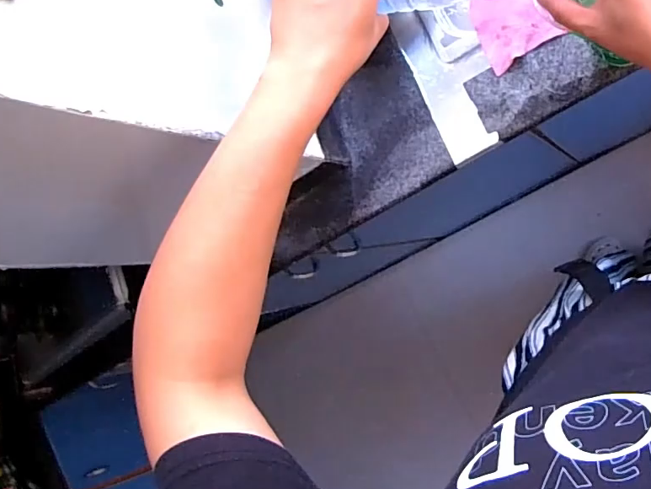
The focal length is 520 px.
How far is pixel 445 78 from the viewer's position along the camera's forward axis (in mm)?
566

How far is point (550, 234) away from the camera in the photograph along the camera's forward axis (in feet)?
3.84

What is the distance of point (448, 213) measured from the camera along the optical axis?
4.141ft

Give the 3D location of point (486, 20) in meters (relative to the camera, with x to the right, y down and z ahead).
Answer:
(0.173, -0.253, 0.526)

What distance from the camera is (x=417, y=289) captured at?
1208 millimetres

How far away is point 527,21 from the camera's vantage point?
50.2cm

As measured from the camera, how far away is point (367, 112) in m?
0.62

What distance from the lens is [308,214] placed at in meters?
0.67

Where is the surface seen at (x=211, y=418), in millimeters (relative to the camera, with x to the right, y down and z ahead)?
(-68, 94, 271)

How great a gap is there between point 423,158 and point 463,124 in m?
0.06

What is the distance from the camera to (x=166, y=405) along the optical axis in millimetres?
282

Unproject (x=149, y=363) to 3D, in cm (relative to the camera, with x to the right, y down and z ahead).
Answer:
(-11.0, 7.2, 29.8)

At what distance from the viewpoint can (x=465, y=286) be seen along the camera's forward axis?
1.16m
